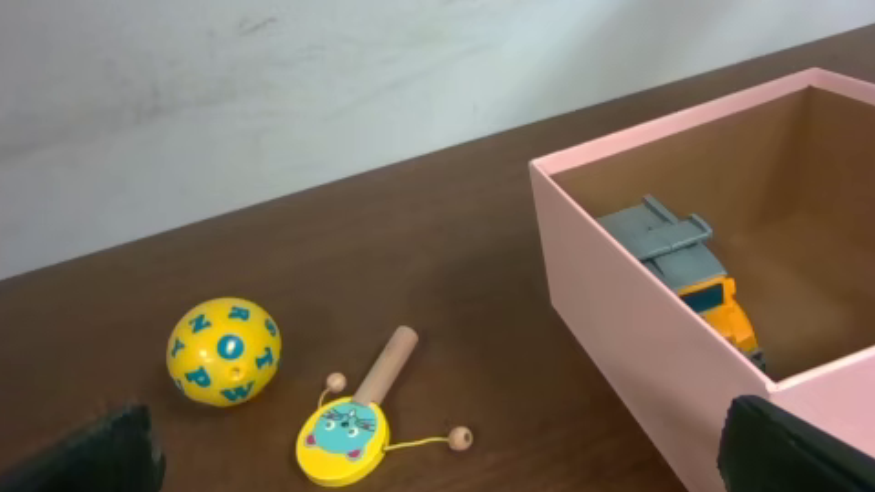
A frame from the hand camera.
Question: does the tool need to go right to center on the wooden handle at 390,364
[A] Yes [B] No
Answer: [B] No

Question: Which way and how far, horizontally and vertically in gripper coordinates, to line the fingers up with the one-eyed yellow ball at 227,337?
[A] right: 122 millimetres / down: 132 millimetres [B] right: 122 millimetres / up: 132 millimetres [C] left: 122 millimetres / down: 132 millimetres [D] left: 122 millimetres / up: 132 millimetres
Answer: [C] left: 122 millimetres / down: 132 millimetres

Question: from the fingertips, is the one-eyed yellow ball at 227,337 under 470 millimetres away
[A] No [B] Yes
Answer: [B] Yes

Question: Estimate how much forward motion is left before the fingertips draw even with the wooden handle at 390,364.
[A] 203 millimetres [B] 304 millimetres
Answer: [A] 203 millimetres

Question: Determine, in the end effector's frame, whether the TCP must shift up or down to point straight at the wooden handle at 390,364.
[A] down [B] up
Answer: [A] down

